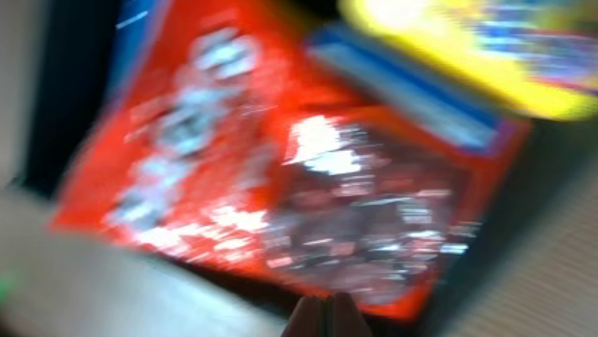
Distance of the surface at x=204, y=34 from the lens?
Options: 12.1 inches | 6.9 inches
6.9 inches
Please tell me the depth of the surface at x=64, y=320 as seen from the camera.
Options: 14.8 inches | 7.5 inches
14.8 inches
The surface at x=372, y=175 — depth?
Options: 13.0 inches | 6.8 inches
6.8 inches
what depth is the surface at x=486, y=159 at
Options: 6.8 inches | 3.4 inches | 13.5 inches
6.8 inches
